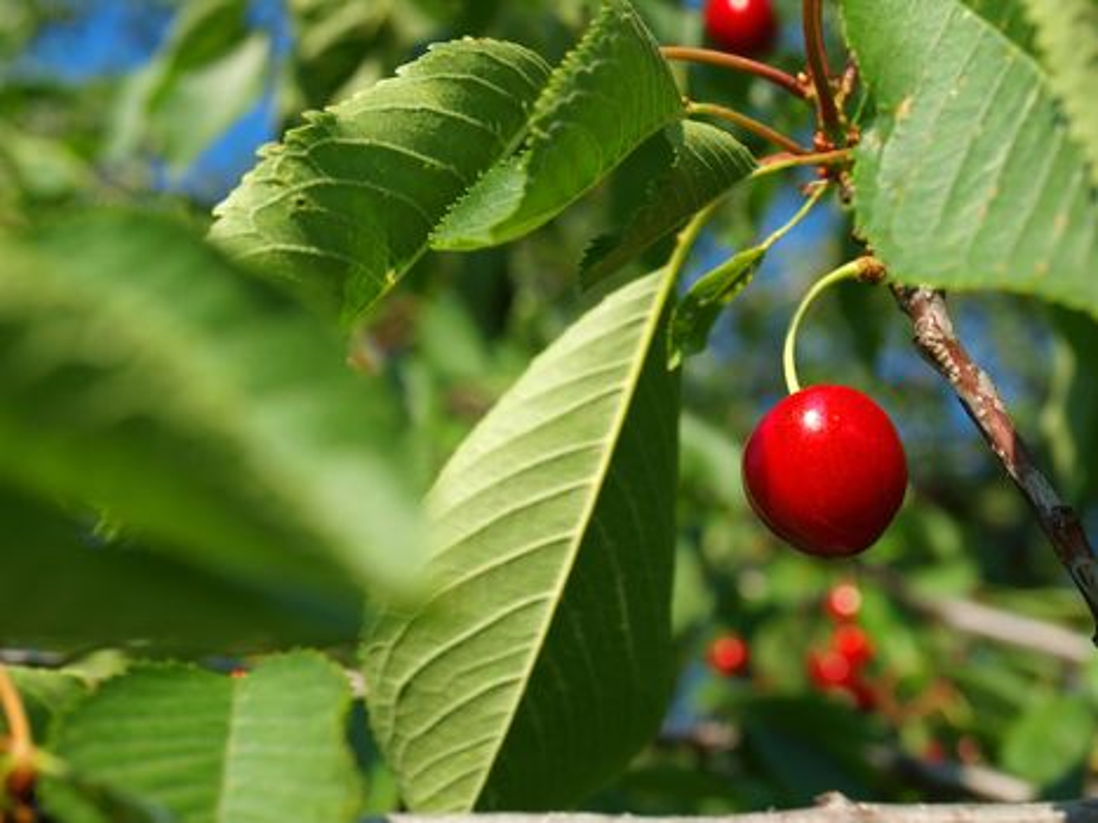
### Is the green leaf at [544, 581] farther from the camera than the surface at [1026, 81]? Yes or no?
yes

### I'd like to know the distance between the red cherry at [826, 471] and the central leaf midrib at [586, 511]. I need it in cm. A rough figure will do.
about 4 centimetres

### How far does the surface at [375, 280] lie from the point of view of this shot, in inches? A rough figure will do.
about 11 inches

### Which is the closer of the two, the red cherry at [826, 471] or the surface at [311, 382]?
the surface at [311, 382]

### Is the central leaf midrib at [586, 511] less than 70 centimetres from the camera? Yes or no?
yes

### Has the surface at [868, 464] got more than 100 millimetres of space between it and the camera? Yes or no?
yes

